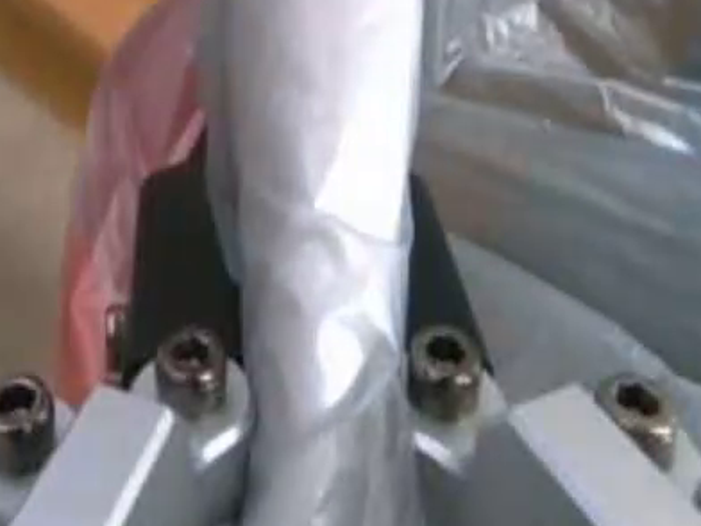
what is distance between the point at <258, 444> and the point at <451, 337>
I need it in centimetres. Answer in a sentence.
The distance from the point at <258, 444> to the point at <451, 337> is 2.5cm.

Could you check if the point at <226, 364> is closer to the camera than 6cm? (Y/N)
N

Say how far the point at <256, 498> is from the point at <226, 364>. I need it in centimetres. Answer in a sentence.
As the crow flies, the point at <256, 498> to the point at <226, 364> is 1.2cm.

Is the point at <451, 337> nearer than 6cm to the camera or not? (Y/N)
N

Is the point at <258, 444> nearer than 16cm to the camera or not? (Y/N)
Y

How far back from the lens is the point at <151, 483> (centimetres)? Answer in a sentence.
The photo places the point at <151, 483> at a depth of 8.4cm.

